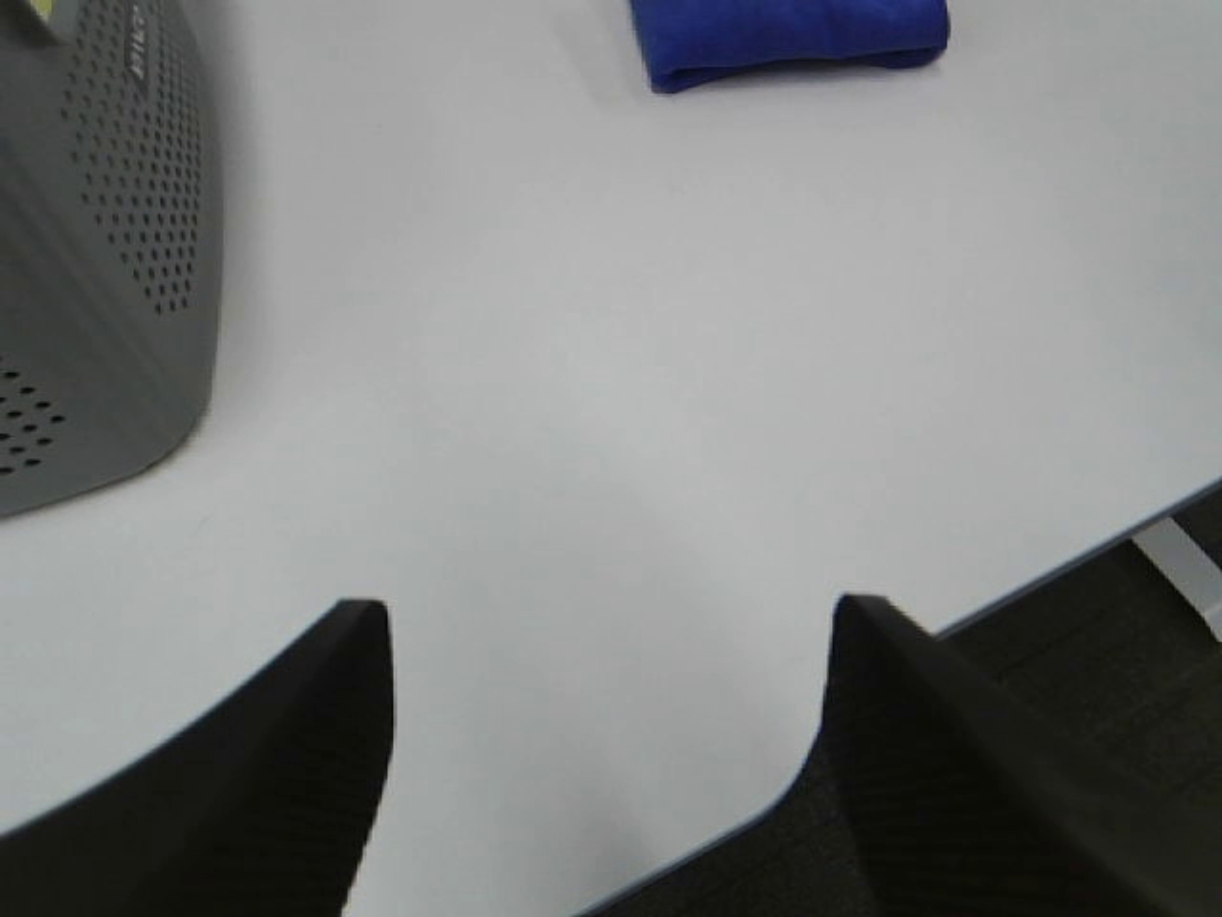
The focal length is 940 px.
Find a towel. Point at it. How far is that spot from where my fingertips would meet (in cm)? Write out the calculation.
Where the fingertips would meet: at (606, 664), depth: about 12.1 cm
Towel: at (793, 39), depth: about 51.4 cm
Ahead = object depth - fingertip depth = 51.4 - 12.1 = 39.3 cm
Right of the fingertips: about 10.1 cm
Down from the fingertips: about -23.6 cm
Straight-line distance = sqrt(ahead^2 + right^2 + down^2) = sqrt(39.3^2 + 10.1^2 + (-23.6)^2) = 46.9 cm
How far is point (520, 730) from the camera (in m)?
0.35
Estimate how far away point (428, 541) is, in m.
0.39
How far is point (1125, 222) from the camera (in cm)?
46.5
